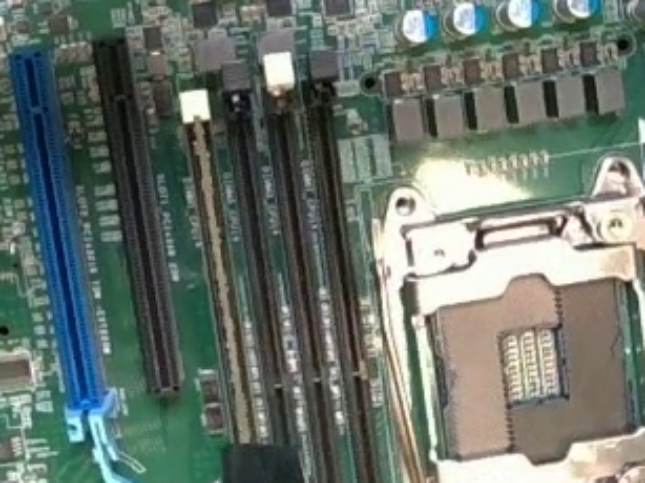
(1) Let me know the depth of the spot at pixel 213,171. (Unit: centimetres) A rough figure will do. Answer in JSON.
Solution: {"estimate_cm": 21}
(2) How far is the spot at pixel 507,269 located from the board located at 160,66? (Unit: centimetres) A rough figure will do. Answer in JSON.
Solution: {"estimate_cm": 10}
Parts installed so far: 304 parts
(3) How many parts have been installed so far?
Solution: 304 parts
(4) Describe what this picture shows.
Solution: A close view of a green computer motherboard with a metal-framed CPU socket on the right, a row of memory slots in the middle, and a blue and a black expansion slot on the left.
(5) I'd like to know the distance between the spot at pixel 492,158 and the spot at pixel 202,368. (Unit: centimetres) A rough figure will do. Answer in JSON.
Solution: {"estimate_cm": 9}
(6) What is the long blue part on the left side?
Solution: An expansion card slot
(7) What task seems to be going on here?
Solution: Someone or a robot seems to be working on assembling computer hardware.
